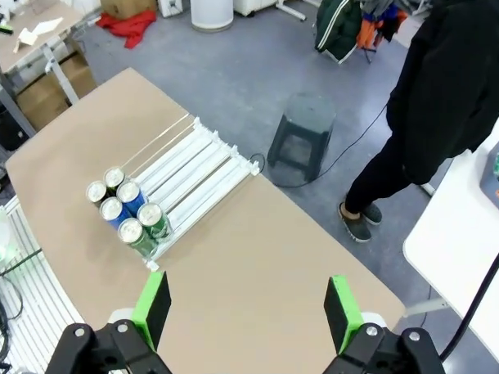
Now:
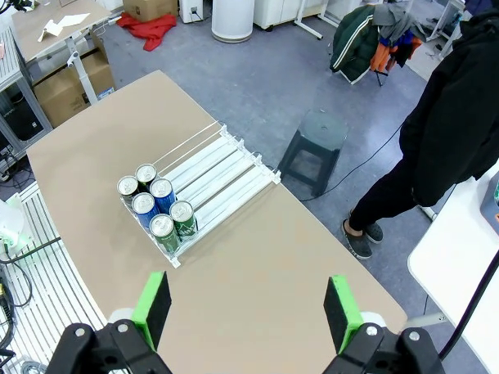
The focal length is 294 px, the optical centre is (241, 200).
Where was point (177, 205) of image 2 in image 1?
[145, 208]
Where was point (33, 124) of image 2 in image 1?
[19, 134]
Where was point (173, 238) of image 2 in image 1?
[146, 242]
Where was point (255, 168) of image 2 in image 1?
[232, 159]
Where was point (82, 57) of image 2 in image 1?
[60, 62]
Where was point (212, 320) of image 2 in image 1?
[194, 324]
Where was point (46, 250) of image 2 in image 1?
[33, 261]
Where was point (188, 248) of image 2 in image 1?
[165, 250]
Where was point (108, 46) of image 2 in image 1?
[89, 48]
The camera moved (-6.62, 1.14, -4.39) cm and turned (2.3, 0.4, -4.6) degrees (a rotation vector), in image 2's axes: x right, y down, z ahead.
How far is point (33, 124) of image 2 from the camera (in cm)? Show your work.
Same point in image 1: (19, 134)
Lens distortion: too large to triangulate
Depth by eye ≈ 165.9 cm
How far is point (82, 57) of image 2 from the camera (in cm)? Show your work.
Same point in image 1: (60, 62)
Lens distortion: too large to triangulate
Depth by eye ≈ 180.1 cm
